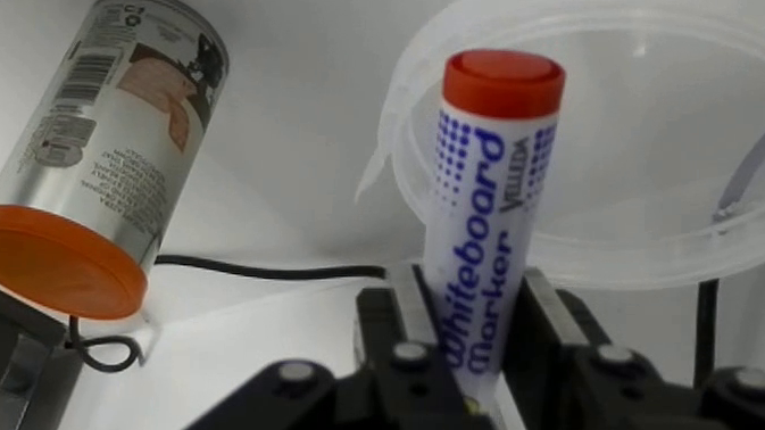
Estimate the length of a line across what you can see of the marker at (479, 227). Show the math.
Real size ≈ 1.9 cm
Edges: (428, 218), (531, 237)
Size in pixels = √((531 − 428)² + (237 − 218)²) = 105 px
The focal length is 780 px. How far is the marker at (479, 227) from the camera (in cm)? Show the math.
Depth = focal length × real size / size in pixels = 780 × 1.9 / 105 = 14.1 cm
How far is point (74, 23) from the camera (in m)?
0.389
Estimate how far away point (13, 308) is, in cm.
74.9
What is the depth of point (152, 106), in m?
0.331
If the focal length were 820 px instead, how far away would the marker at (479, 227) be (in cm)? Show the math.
Depth = focal length × real size / size in pixels = 820 × 1.9 / 105 = 14.8 cm
